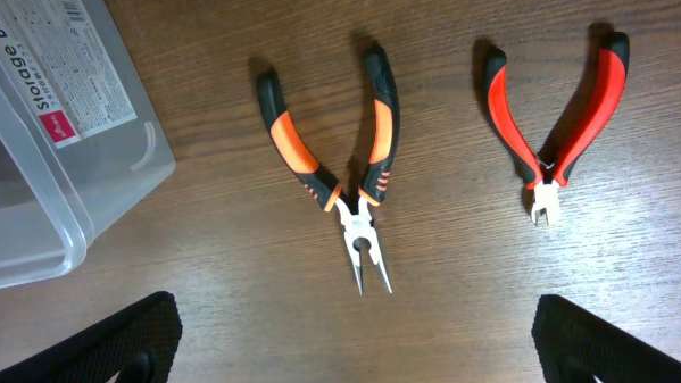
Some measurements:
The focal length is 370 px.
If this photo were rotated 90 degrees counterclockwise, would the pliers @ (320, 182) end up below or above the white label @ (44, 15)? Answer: Above.
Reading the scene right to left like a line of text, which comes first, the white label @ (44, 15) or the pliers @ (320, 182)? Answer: The pliers.
